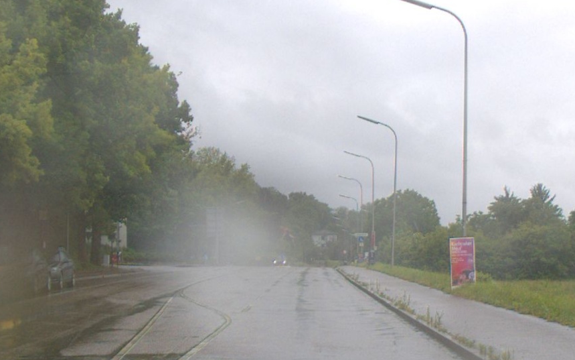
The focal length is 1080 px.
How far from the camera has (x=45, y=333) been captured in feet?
61.1

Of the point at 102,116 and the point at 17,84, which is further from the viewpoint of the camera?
the point at 102,116

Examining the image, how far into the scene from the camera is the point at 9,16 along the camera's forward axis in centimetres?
4330

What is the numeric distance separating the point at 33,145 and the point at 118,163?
30.6ft

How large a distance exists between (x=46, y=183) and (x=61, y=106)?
4.67 meters

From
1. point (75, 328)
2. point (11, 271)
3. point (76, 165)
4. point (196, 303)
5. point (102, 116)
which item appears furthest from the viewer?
point (102, 116)

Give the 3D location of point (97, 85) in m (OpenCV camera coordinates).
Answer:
(-7.87, -3.72, 45.48)

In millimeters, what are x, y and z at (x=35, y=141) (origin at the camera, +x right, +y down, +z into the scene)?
(-9638, -1369, 41811)

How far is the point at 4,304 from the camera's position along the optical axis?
1181 inches

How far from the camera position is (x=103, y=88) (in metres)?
52.3

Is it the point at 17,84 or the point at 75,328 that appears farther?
the point at 17,84

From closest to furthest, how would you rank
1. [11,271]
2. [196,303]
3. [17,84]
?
[196,303] → [11,271] → [17,84]

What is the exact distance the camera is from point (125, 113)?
162ft

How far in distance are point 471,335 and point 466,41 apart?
740 inches

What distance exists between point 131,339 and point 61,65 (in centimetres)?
2975

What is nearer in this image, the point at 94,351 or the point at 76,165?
the point at 94,351

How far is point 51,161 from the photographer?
46383 millimetres

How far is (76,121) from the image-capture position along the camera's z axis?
46.1 m

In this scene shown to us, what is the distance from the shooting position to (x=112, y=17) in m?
50.5

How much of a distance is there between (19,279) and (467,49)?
1530cm

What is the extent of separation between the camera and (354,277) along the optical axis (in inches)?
2079

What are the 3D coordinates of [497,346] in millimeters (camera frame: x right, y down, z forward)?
(3039, 2289, 15414)

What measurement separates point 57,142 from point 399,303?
18555 millimetres
